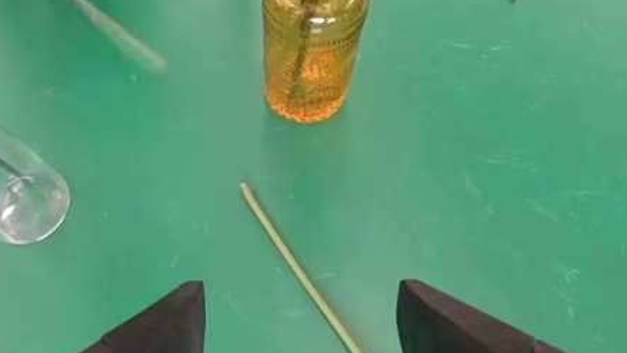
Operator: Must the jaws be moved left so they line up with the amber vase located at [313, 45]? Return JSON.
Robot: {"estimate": false}
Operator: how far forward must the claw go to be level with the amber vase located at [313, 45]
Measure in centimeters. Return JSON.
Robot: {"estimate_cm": 20.1}
